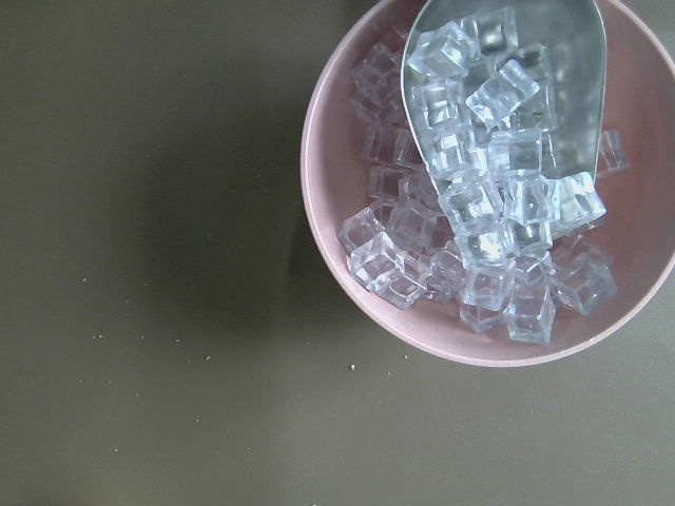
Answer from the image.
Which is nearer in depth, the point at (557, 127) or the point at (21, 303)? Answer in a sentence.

The point at (557, 127) is nearer.

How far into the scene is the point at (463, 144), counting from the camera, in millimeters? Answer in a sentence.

It's 244 mm away.

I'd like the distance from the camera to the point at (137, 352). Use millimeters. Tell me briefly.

Around 330 mm.

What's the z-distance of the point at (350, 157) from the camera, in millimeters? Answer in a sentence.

It's about 301 mm away.

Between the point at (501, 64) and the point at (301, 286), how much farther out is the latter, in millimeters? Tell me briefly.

Close to 88 mm.

